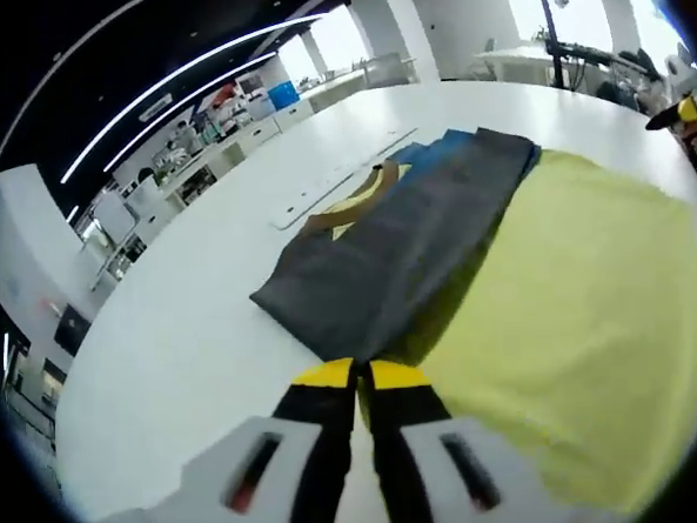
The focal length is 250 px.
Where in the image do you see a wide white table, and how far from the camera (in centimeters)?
(195, 334), 23.6 centimeters

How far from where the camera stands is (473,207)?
7.63 inches

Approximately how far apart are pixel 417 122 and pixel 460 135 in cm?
13.8

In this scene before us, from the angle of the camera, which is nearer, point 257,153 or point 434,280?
point 434,280

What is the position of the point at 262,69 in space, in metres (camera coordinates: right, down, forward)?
(-2.511, -5.413, 5.169)

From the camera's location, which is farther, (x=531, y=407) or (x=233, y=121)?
(x=233, y=121)

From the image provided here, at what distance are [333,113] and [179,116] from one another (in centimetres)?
635.8

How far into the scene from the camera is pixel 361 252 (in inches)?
8.16

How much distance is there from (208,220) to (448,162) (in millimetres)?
479

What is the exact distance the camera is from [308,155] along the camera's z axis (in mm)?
479

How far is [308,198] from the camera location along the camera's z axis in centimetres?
33.4

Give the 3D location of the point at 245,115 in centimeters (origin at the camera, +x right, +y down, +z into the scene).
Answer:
(-248.9, -342.7, 476.9)

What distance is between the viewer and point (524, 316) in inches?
4.75

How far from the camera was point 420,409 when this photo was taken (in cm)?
7.0

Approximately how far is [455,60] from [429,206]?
5104 mm

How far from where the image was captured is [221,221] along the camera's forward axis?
0.428m

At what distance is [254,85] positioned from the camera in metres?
3.879

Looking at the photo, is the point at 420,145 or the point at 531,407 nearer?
the point at 531,407
